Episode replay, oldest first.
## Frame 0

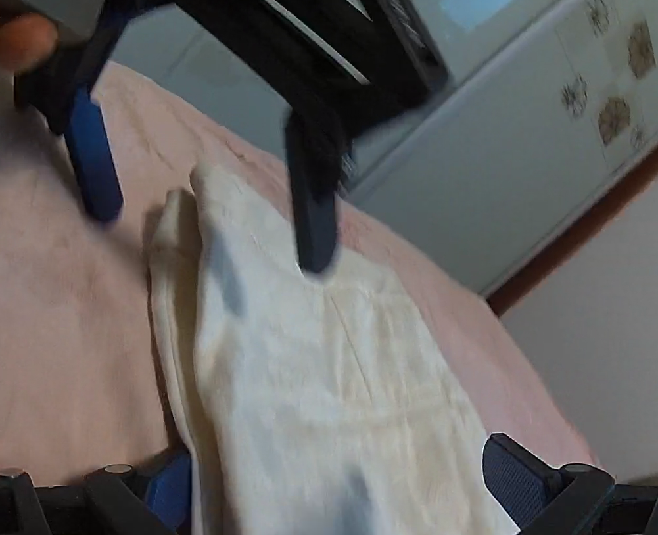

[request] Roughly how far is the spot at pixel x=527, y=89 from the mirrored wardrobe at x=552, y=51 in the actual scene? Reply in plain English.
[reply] Around 0.123 metres.
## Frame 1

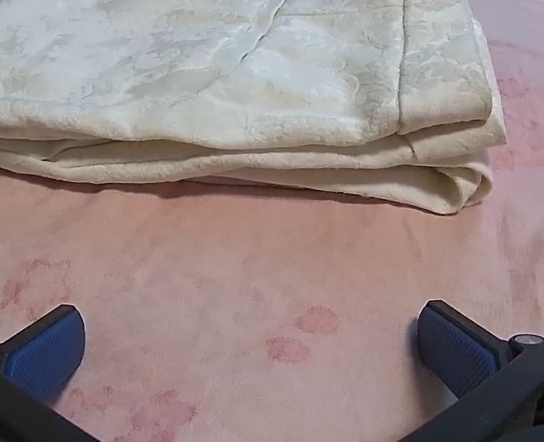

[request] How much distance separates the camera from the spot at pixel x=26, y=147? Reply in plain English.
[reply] It's roughly 0.187 metres from the lens.
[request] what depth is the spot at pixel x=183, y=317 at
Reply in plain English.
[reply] That's 0.145 metres.
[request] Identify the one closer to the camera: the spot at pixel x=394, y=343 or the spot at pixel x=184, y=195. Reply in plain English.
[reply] That's the spot at pixel x=394, y=343.
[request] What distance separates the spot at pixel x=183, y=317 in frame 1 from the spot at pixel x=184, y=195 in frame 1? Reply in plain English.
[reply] Roughly 0.052 metres.
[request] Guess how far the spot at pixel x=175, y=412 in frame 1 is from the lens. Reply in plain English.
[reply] About 0.123 metres.
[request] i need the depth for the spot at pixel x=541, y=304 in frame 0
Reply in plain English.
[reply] 1.624 metres from the camera.
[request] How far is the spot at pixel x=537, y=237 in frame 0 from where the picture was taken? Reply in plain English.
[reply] I'd say 1.595 metres.
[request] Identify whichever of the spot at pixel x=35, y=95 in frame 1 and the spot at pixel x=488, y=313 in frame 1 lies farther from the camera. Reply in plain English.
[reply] The spot at pixel x=35, y=95 in frame 1, I'd say.
